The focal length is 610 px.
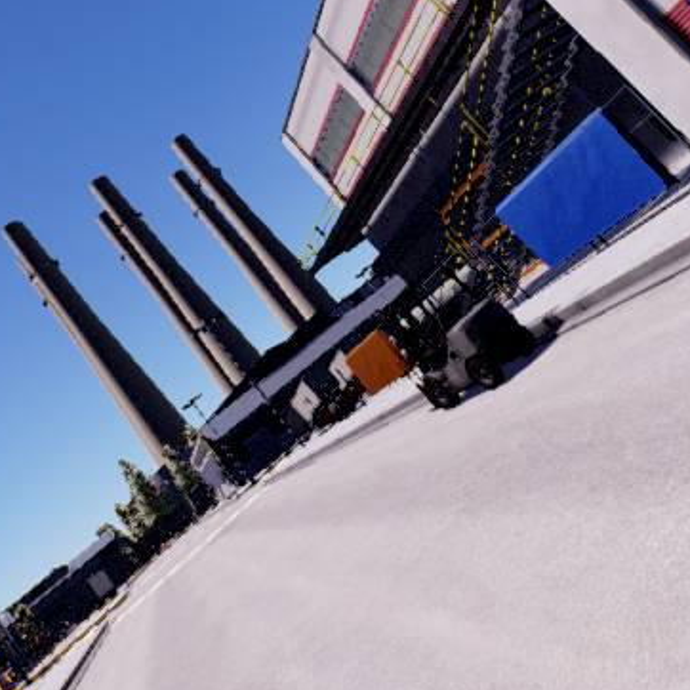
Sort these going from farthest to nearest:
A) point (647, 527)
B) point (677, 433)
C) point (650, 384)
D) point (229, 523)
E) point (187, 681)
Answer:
point (229, 523), point (187, 681), point (650, 384), point (677, 433), point (647, 527)

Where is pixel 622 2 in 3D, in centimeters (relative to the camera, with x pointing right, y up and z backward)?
(449, 554, -914)

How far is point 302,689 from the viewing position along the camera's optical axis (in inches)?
218

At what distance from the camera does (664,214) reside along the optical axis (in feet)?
34.0

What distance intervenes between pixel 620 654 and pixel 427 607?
7.23 ft

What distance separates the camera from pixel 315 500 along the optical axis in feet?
50.6

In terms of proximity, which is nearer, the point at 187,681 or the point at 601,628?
the point at 601,628

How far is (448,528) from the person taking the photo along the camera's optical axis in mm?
6091

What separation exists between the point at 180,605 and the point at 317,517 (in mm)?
7619

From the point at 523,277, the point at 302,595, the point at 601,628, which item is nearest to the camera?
the point at 601,628

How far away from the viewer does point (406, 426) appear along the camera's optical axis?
14429 mm

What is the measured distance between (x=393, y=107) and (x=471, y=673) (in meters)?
26.4

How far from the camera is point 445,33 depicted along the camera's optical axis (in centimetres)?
1807

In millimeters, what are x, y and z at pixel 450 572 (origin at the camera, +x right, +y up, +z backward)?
(840, -1751, -5165)

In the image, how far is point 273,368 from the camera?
74.9 meters

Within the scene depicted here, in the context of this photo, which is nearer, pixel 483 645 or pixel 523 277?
pixel 483 645

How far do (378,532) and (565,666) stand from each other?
500cm

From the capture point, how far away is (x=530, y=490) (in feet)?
17.4

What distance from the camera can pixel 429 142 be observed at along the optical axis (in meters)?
26.5

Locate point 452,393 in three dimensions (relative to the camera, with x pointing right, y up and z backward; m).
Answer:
(1.95, -0.79, -11.30)

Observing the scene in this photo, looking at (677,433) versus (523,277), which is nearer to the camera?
(677,433)

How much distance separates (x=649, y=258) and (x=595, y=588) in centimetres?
596

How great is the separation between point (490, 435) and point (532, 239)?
7559mm
